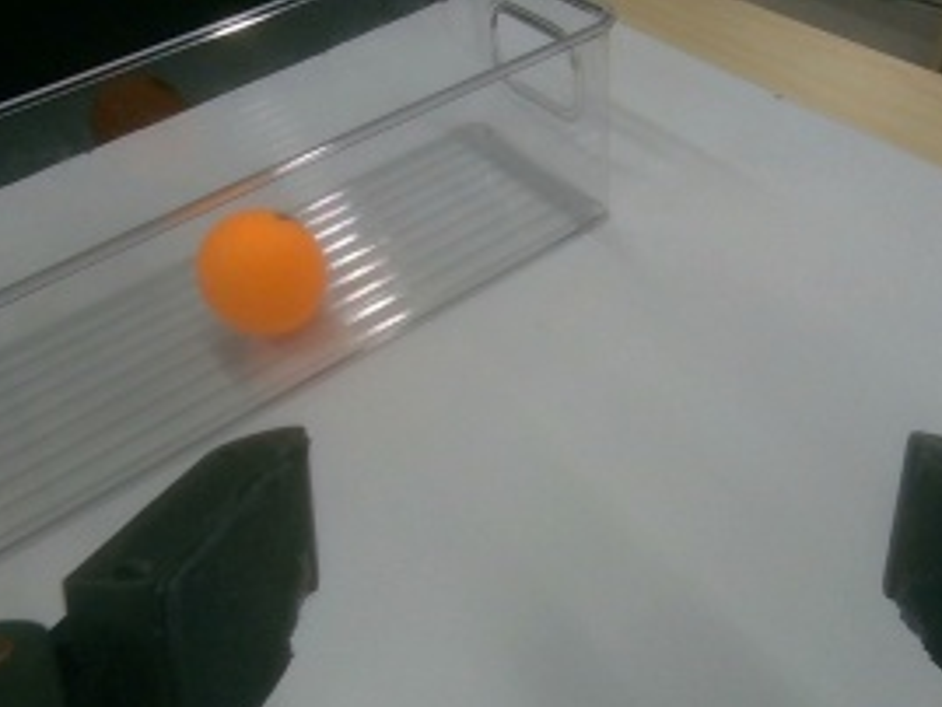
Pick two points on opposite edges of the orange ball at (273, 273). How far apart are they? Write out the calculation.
Real size ~ 3.9 cm
Opposite edges: (197, 273), (327, 273)
Size in pixels = 327 - 197 = 130 px
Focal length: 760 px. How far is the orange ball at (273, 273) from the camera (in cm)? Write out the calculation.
Depth = focal length * real size / size in pixels = 760 * 3.9 / 130 = 22.8 cm
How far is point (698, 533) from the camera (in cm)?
20.1
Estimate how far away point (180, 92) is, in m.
0.261
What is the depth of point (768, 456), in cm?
21.4
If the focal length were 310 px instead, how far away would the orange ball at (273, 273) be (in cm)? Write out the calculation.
Depth = focal length * real size / size in pixels = 310 * 3.9 / 130 = 9.3 cm
